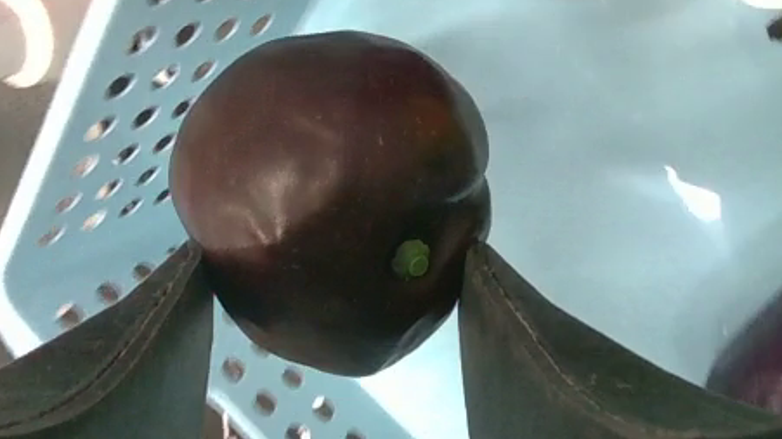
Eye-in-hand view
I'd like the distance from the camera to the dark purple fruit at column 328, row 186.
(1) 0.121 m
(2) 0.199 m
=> 1
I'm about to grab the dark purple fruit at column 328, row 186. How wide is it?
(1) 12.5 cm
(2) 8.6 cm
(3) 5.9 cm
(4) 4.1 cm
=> 3
